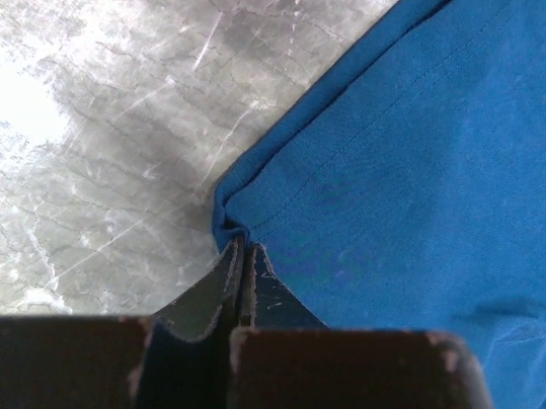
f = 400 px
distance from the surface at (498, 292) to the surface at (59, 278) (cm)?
23.6

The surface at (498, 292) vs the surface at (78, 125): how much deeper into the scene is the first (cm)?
11.1

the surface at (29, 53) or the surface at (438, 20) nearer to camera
surface at (29, 53)

